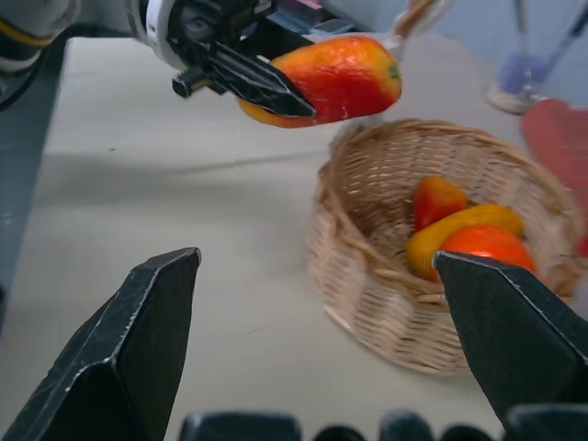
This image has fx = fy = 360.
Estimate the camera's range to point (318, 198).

around 10.1 inches

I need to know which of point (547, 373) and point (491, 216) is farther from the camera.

point (491, 216)

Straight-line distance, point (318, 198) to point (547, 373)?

around 7.9 inches

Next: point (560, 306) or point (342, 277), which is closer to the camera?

point (560, 306)

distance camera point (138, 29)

around 9.1 inches

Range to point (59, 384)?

around 2.1 inches

